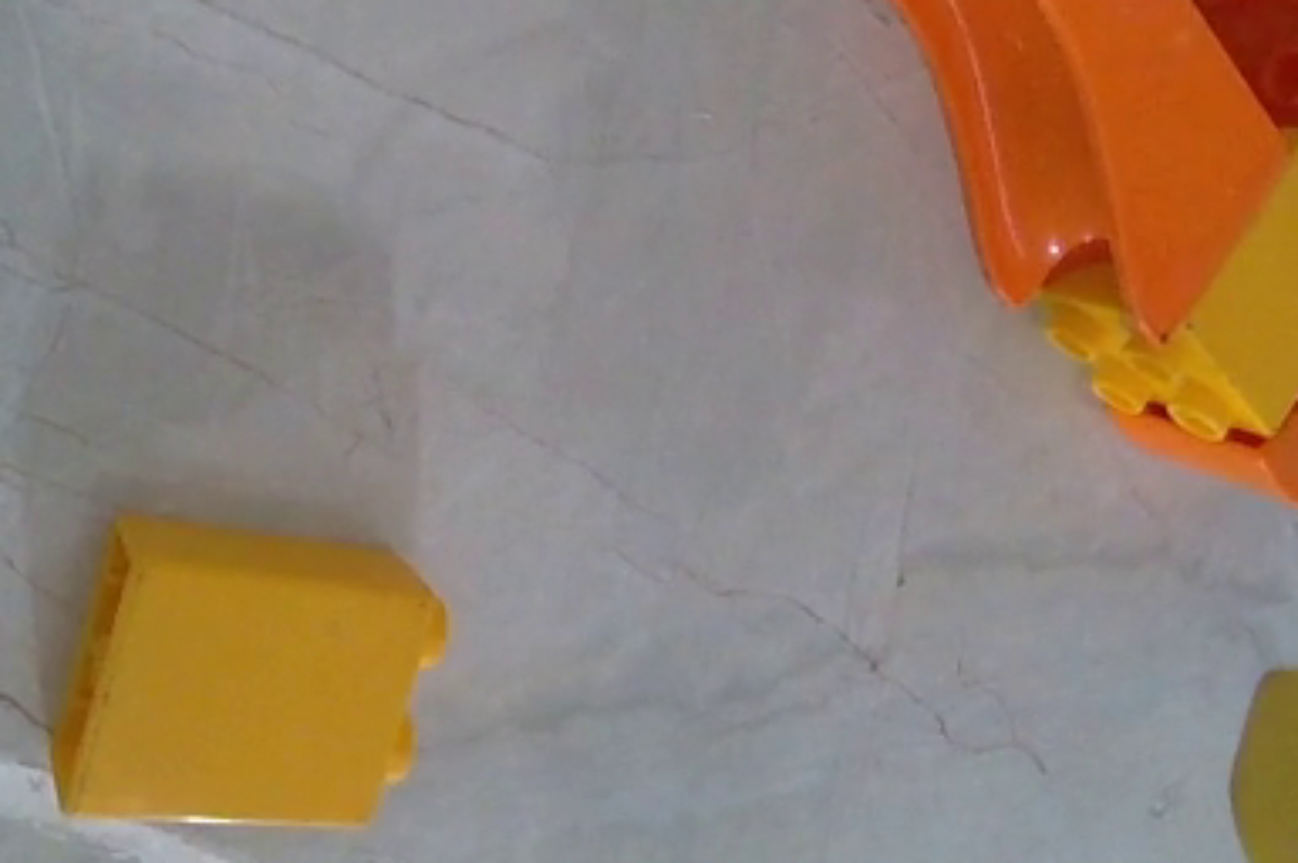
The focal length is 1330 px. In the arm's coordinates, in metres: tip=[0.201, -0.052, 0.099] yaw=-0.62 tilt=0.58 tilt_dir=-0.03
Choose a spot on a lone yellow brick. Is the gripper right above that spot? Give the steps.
Lone yellow brick: at (244, 672)
Spot straight below the gripper: (244, 441)
Gap right in the picture ≈ -0.005 m
Gap up in the picture ≈ -0.023 m
Picture right, in the arm's axes = (cos(yaw), sin(yaw)) = (cos(-0.62), sin(-0.62)) = (0.814, -0.581)
Picture up, in the arm's axes = (-sin(yaw), cos(yaw)) = (0.581, 0.814)
Move = gap right * picture right + gap up * picture up = -0.005 * (0.814, -0.581) + (-0.023) * (0.581, 0.814) = (-0.017, -0.016) m
Goal = tip + move = (0.201, -0.052) + (-0.017, -0.016) = (0.184, -0.068) m
Distance to move = sqrt((-0.017)^2 + (-0.016)^2) = 0.023 m
Lined up (within 0.02 m)? 0.023 >= 0.02, so no
